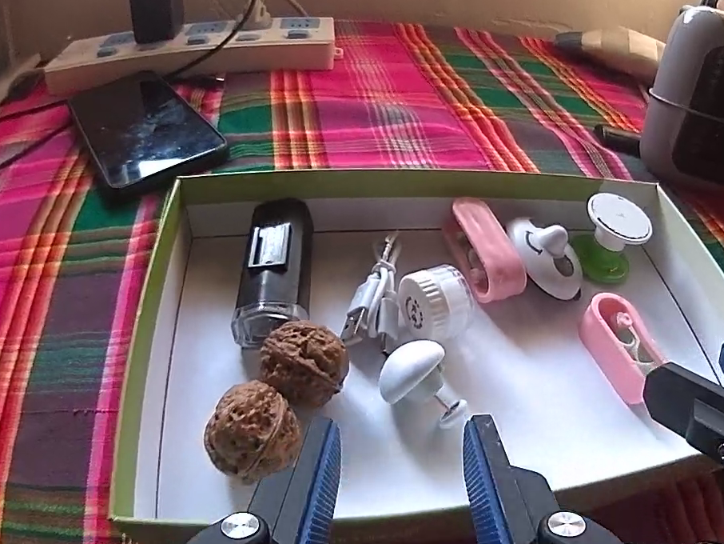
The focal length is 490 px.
Planning a pinch grasp on the white round gadget seen at (438,301): how wide is it? 2.8 centimetres
depth of the pink clip seen at (615,337) 18.5 centimetres
